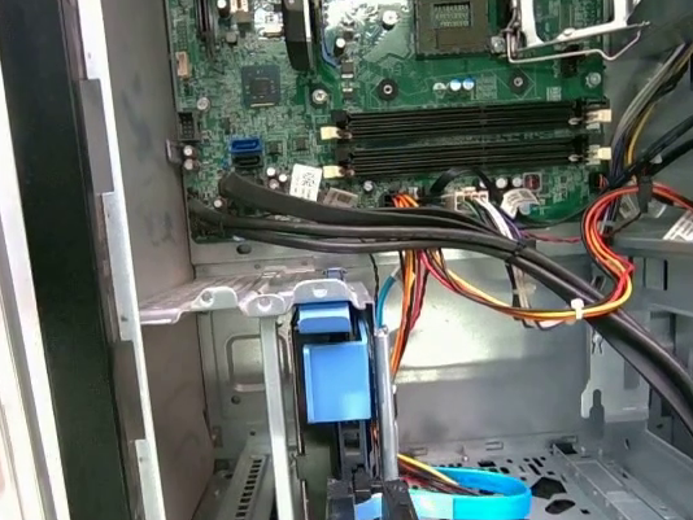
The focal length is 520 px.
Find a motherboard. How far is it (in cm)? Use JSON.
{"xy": [341, 92], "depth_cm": 29.1}
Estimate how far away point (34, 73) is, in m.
0.139
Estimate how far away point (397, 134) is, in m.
0.288
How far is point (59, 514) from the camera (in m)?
0.344
